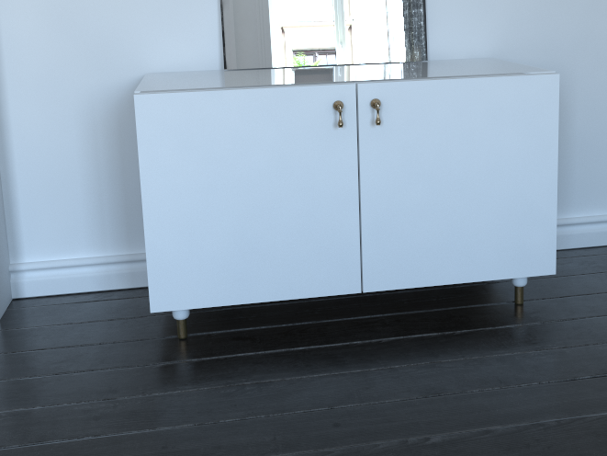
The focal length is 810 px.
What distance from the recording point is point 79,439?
1.94m

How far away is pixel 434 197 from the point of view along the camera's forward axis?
7.63 ft

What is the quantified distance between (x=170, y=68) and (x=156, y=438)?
126 cm

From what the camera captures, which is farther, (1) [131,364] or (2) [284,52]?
(2) [284,52]

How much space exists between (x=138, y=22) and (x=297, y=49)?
53 centimetres

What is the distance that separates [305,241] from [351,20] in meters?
0.83

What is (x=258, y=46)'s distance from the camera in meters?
2.65

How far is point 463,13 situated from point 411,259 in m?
0.95

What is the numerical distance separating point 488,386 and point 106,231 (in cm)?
141

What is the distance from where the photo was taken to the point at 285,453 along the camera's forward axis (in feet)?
6.01

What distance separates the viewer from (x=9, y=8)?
256 cm

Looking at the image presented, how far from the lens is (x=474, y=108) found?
7.45 ft

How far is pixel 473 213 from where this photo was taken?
2.36m

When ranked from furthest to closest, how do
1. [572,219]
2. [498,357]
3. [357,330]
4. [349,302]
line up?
[572,219], [349,302], [357,330], [498,357]

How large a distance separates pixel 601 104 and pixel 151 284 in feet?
5.72

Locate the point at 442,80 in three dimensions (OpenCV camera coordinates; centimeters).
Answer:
(39, -41, 223)

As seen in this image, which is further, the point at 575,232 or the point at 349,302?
the point at 575,232

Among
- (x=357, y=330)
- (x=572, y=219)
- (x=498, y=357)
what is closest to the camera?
(x=498, y=357)

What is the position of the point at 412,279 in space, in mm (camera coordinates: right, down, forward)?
(322, 148, 2390)

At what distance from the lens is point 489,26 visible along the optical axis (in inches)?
109

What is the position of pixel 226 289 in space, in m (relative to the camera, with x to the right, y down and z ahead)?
(-0.22, 0.17, 2.33)

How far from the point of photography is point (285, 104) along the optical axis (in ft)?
7.21
